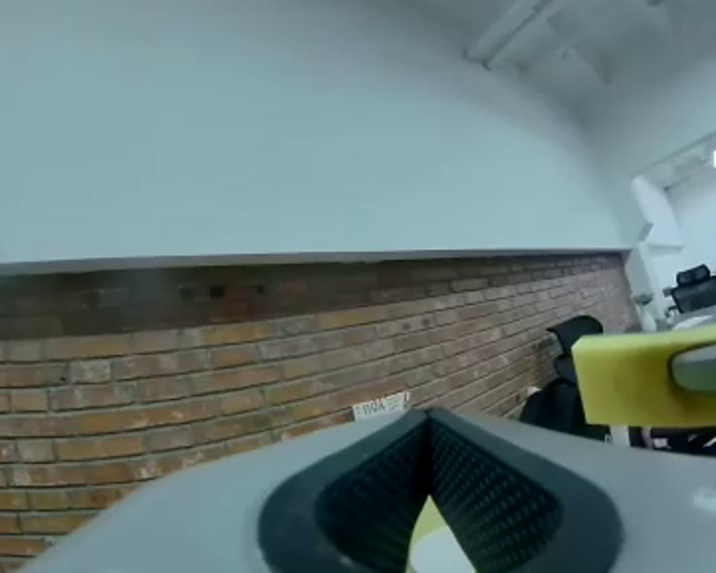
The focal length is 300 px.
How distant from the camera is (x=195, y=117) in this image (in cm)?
71.3

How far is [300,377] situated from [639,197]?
10.392 feet

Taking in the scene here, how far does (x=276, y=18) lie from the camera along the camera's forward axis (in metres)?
0.908

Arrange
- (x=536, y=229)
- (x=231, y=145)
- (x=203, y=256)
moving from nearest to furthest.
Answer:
(x=203, y=256), (x=231, y=145), (x=536, y=229)

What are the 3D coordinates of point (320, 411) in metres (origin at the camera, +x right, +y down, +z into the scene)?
(-0.111, 0.346, 0.815)

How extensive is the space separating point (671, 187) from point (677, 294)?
276.1cm

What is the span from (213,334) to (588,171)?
273.5cm

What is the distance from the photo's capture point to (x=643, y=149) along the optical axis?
5.850 feet

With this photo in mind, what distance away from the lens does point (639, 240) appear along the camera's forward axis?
1977 millimetres

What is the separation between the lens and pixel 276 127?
0.814 metres

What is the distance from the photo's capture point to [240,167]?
74.4 centimetres

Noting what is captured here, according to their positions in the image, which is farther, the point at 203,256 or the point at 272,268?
the point at 272,268

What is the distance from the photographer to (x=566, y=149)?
5.855 ft

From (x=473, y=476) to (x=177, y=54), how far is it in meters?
1.144

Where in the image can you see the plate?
[445, 562]

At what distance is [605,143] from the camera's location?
2.073 metres

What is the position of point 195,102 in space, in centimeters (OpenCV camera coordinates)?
(-46.9, -49.5, 71.9)

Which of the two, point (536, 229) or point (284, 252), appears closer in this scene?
point (284, 252)
